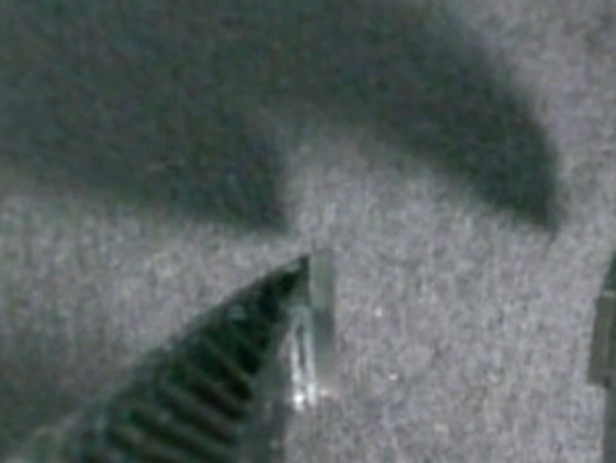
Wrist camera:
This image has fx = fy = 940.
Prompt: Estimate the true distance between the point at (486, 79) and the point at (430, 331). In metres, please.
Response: Around 0.038 m.

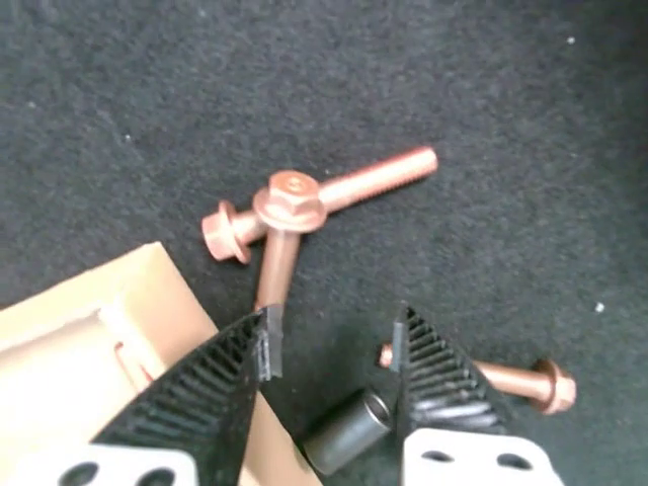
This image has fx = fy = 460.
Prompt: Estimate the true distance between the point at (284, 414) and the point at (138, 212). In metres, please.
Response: Around 0.101 m.

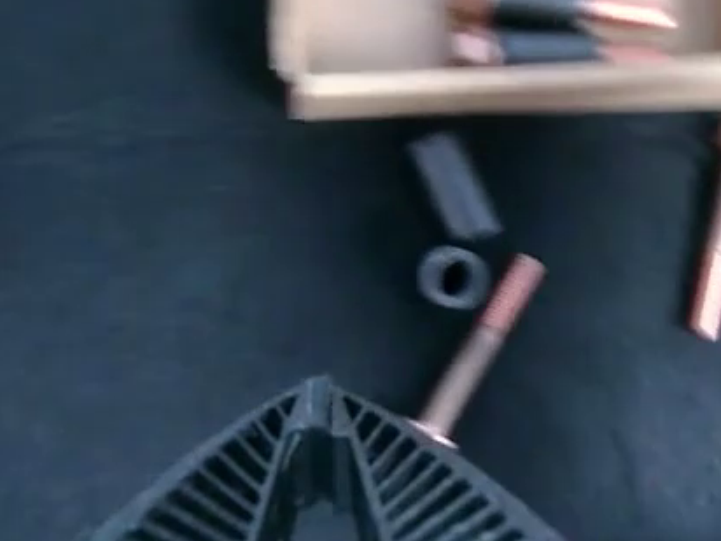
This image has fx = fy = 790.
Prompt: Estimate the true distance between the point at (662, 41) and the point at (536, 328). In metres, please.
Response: Around 0.103 m.

